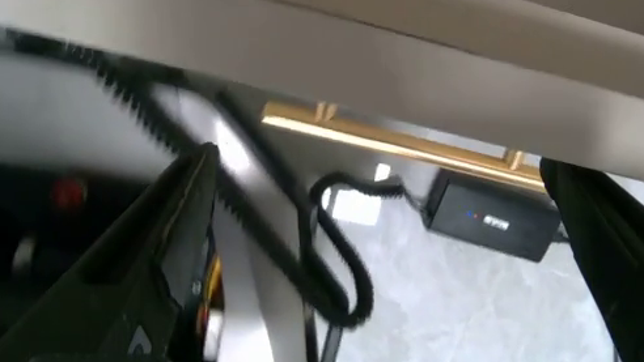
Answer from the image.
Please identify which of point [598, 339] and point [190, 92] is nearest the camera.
Point [190, 92]

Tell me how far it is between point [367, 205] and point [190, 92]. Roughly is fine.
39 centimeters

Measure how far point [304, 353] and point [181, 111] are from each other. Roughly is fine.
30 centimeters

